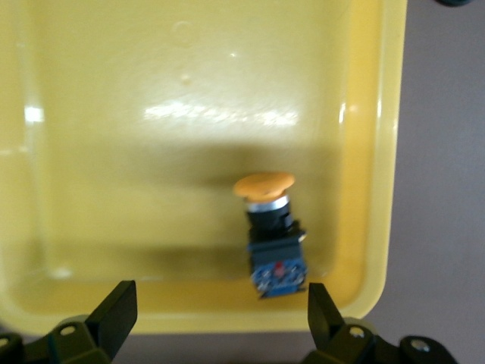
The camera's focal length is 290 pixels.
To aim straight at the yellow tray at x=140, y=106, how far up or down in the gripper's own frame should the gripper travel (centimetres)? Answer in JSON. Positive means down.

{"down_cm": -10.7}

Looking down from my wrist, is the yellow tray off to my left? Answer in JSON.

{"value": true}

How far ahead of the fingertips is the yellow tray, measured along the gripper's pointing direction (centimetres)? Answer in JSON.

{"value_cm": 4.7}

